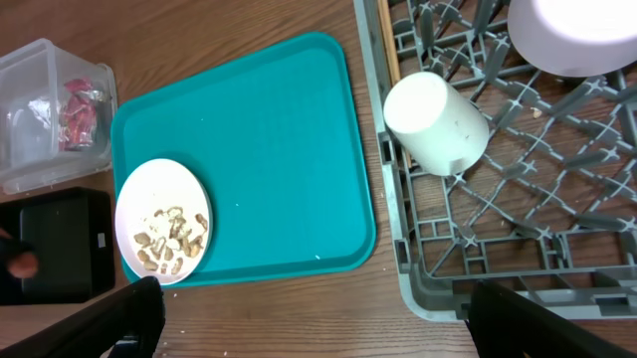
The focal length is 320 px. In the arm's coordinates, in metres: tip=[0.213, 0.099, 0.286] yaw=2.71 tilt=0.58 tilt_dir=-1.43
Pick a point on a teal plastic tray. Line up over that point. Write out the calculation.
Teal plastic tray: pixel (253, 122)
Where the gripper would land: (393, 229)
Gap right in the image ≈ -0.203 m
Gap up in the image ≈ 0.129 m
Image right, in the arm's axes = (cos(yaw), sin(yaw)) = (cos(2.71), sin(2.71)) = (-0.908, 0.418)
Image up, in the arm's axes = (-sin(yaw), cos(yaw)) = (-0.418, -0.908)
Move = gap right × image right + gap up × image up = -0.203 × (-0.908, 0.418) + 0.129 × (-0.418, -0.908) = (0.130, -0.202) m
Goal = tip + move = (0.213, 0.099) + (0.130, -0.202) = (0.343, -0.103) m
Distance to move = √(0.130² + (-0.202)²) = 0.240 m
Lined up already (within 0.02 m)? 0.240 ≥ 0.02, so no
